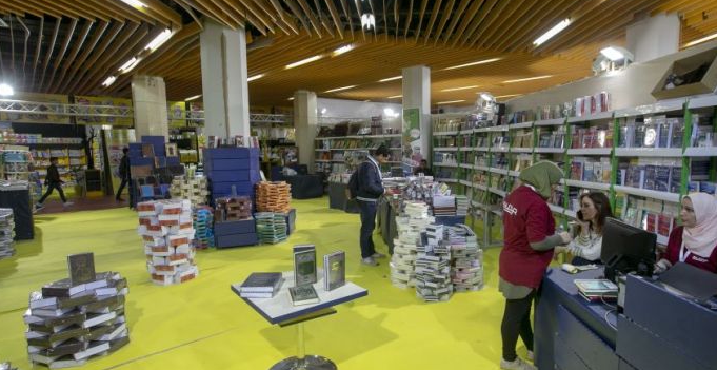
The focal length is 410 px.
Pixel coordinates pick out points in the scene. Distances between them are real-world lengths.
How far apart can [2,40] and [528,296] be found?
1426 centimetres

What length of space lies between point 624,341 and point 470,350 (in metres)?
1.67

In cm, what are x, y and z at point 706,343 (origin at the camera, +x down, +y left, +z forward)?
(65, -143, 157)

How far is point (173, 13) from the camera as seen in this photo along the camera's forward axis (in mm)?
7967

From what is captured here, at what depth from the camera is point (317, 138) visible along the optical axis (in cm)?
1656

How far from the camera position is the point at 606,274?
8.69 ft

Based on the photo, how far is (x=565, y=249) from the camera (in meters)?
3.87

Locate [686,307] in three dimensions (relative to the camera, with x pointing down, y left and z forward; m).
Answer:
(0.53, -1.42, 1.67)

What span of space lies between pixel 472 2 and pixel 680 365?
7.12m

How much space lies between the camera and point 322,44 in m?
9.41

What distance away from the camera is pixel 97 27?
8999mm

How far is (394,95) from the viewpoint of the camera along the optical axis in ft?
60.7

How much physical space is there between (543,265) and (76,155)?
20.4 m

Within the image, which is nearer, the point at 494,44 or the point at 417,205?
the point at 417,205

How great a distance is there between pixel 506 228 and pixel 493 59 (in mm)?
8930

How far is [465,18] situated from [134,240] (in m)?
7.87

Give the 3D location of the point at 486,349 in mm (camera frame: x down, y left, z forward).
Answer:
(1462, -1147, 3521)

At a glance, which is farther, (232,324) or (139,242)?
(139,242)

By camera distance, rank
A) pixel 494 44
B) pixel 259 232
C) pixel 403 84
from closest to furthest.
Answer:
pixel 259 232 → pixel 494 44 → pixel 403 84

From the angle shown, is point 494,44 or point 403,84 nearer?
point 494,44

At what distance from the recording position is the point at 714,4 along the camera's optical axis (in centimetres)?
698

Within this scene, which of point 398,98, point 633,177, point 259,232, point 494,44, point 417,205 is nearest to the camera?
point 633,177

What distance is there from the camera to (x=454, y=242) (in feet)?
16.0
